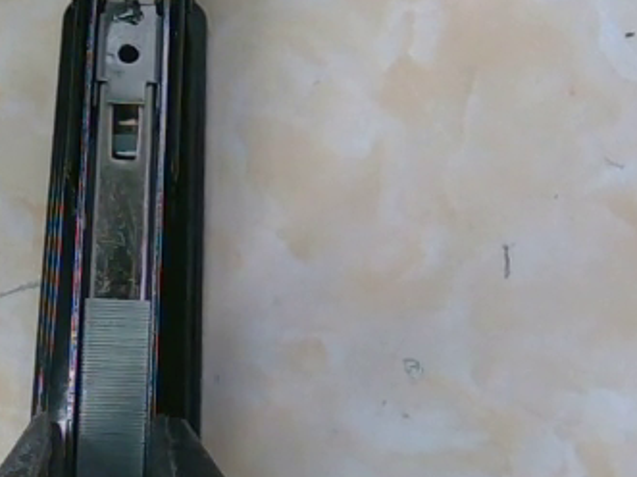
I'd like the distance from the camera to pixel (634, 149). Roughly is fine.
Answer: I'd say 20 centimeters.
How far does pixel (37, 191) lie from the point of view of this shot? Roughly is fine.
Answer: Its depth is about 18 centimeters.
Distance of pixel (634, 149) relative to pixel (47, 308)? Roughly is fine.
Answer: 13 centimeters or so.
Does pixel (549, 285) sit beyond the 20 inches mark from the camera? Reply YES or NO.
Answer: NO
